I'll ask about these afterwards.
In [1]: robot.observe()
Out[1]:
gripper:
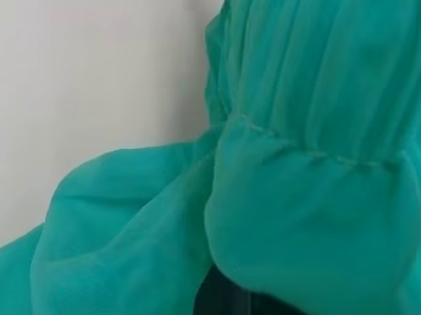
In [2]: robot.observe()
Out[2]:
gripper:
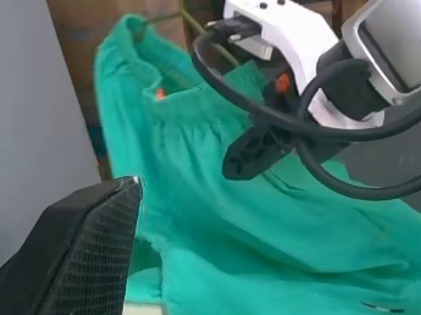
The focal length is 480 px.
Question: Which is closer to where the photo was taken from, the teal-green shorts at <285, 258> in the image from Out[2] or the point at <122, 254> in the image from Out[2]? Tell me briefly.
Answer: The point at <122, 254> in the image from Out[2].

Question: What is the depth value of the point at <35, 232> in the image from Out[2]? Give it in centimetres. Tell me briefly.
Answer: 7.7cm.

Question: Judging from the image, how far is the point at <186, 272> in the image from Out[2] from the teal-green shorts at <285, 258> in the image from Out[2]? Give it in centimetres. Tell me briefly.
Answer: About 8.1cm apart.

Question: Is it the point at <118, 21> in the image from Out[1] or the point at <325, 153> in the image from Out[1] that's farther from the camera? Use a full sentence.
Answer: The point at <118, 21> in the image from Out[1] is deeper.

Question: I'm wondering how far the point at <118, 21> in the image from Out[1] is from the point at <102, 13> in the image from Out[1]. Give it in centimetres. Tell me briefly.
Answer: 1.3cm

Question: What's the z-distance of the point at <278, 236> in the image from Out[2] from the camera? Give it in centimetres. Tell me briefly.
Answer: I'd estimate 38.6cm.

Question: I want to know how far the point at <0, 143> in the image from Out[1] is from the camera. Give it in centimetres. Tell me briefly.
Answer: It's 24.0cm away.

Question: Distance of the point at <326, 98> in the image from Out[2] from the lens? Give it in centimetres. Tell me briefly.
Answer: Approximately 24.8cm.

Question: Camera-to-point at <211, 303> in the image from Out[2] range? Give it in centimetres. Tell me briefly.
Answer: Estimated at 37.2cm.

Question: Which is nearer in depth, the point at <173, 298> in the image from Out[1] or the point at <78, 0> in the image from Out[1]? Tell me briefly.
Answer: That's the point at <173, 298> in the image from Out[1].

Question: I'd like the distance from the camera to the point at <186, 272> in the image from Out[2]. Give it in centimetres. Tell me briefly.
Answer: The depth is 38.5cm.

